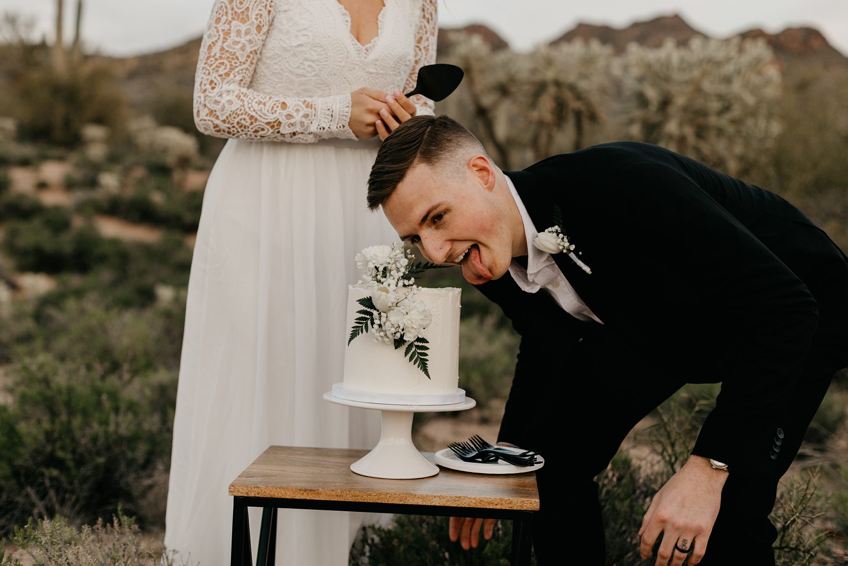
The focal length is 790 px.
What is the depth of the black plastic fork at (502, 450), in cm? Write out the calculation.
Opposite edges: (468, 439), (535, 459)
Real size: about 19.5 cm
Size in pixels = sqrt((535 - 468)^2 + (459 - 439)^2) = 70 px
Depth = focal length * real size / size in pixels = 790 * 19.5 / 70 = 220.1 cm
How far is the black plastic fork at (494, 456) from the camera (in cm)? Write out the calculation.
Opposite edges: (448, 447), (537, 455)
Real size: about 24.0 cm
Size in pixels = sqrt((537 - 448)^2 + (455 - 447)^2) = 89 px
Depth = focal length * real size / size in pixels = 790 * 24.0 / 89 = 213.0 cm
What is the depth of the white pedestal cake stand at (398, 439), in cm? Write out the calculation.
Opposite edges: (323, 397), (476, 403)
Real size: about 39.2 cm
Size in pixels = sqrt((476 - 323)^2 + (403 - 397)^2) = 153 px
Depth = focal length * real size / size in pixels = 790 * 39.2 / 153 = 202.4 cm
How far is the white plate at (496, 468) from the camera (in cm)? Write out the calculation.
Opposite edges: (433, 458), (542, 466)
Real size: about 28.8 cm
Size in pixels = sqrt((542 - 433)^2 + (466 - 458)^2) = 109 px
Depth = focal length * real size / size in pixels = 790 * 28.8 / 109 = 208.7 cm
